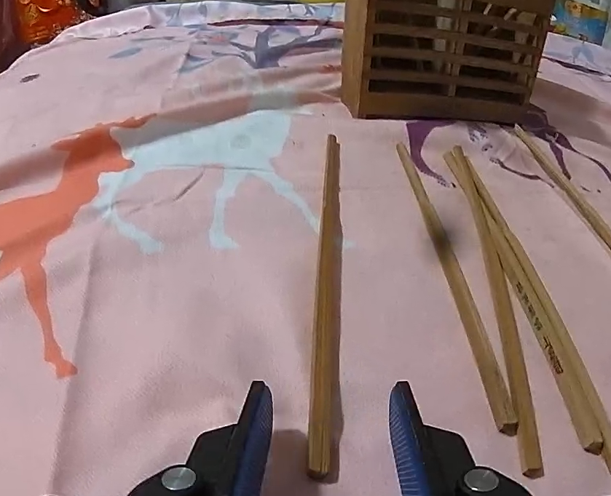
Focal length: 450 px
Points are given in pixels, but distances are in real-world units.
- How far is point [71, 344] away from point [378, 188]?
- 17.0 centimeters
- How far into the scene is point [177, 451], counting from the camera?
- 12.0 centimeters
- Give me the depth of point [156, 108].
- 30.8 centimeters
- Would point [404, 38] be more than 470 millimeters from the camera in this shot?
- no
